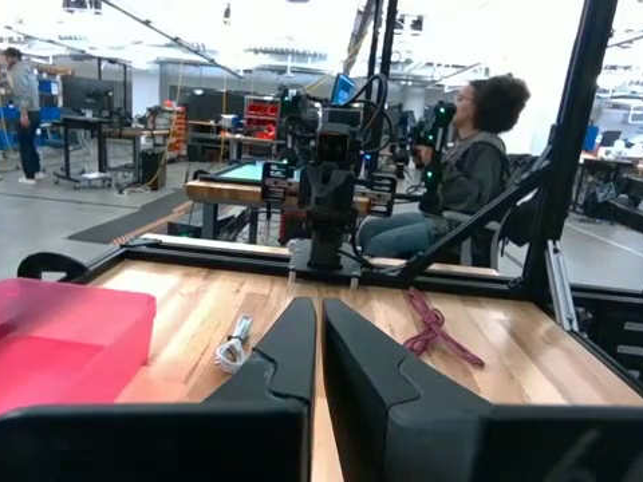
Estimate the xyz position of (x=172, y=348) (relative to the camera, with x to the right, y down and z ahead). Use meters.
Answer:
(-0.171, 0.123, 0.482)

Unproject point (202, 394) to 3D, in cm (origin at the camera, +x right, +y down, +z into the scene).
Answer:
(-11.4, 14.7, 40.6)

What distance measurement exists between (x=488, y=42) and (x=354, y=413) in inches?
189.01

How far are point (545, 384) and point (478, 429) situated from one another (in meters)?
0.534

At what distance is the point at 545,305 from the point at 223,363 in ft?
1.796

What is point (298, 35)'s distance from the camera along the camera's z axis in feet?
14.165

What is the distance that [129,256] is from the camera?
75.4cm

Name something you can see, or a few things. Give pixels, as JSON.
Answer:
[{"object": "seated person", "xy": [466, 168]}]

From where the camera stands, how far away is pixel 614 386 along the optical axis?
0.510m

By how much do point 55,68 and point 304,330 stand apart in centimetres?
550.2

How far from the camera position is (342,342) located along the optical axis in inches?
3.28

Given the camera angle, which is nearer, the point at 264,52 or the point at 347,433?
the point at 347,433

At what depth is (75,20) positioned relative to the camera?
437.1 centimetres

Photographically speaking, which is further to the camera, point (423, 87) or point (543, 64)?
point (423, 87)

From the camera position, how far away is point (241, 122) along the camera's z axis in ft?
14.577

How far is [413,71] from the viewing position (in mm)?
4435

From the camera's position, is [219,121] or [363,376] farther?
[219,121]

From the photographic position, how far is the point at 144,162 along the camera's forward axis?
4.707 m
